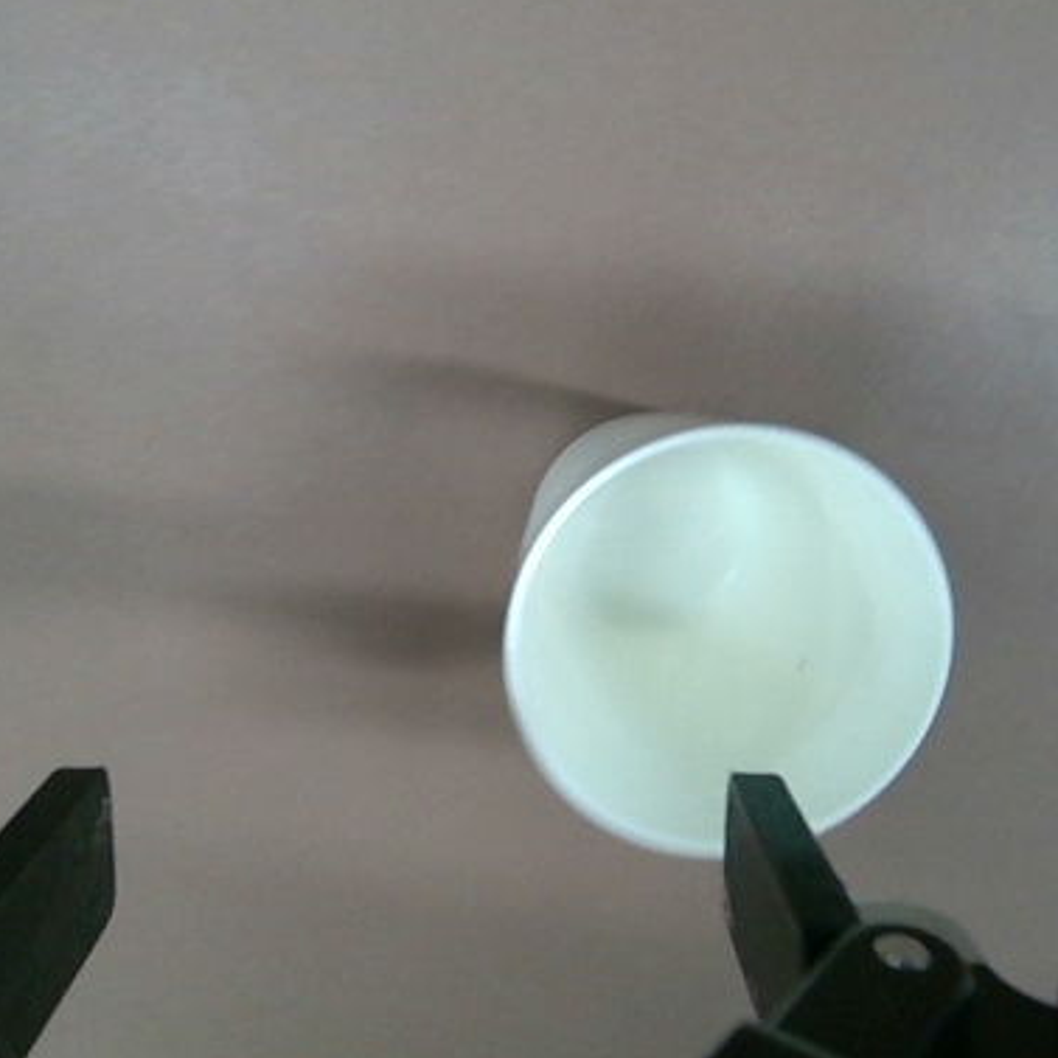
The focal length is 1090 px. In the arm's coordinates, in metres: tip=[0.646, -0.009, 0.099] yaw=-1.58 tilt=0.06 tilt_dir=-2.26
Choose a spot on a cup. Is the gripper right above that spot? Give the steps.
Cup: pixel (731, 607)
Where the gripper would land: (426, 623)
Offset right in the picture ≈ 0.073 m
Offset up in the picture ≈ 0.006 m
Picture right, in the arm's axes = (cos(yaw), sin(yaw)) = (cos(-1.58), sin(-1.58)) = (-0.009, -1.000)
Picture up, in the arm's axes = (-sin(yaw), cos(yaw)) = (1.000, -0.009)
Move = offset right × picture right + offset up × picture up = 0.073 × (-0.009, -1.000) + 0.006 × (1.000, -0.009) = (0.005, -0.073) m
Target = tip + move = (0.646, -0.009) + (0.005, -0.073) = (0.651, -0.082) m
Length of the move = √(0.005² + (-0.073)²) = 0.073 m
Lined up (within 0.02 m)? 0.073 ≥ 0.02, so no
